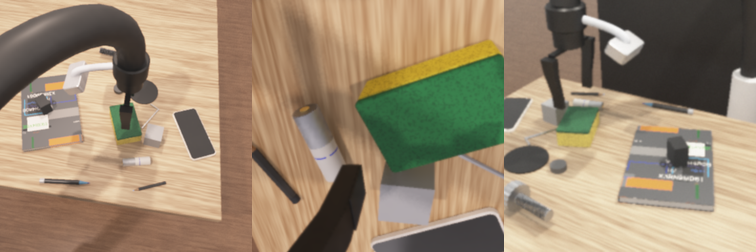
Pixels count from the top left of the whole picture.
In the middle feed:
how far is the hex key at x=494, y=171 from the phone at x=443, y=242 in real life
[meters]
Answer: 0.111 meters
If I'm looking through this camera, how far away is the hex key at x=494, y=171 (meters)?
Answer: 0.238 meters
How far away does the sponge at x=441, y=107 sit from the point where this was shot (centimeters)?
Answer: 17.2 centimeters
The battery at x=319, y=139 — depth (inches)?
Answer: 9.0 inches
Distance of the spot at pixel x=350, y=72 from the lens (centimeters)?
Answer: 21.2 centimeters
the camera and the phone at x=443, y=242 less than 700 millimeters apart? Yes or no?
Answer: yes
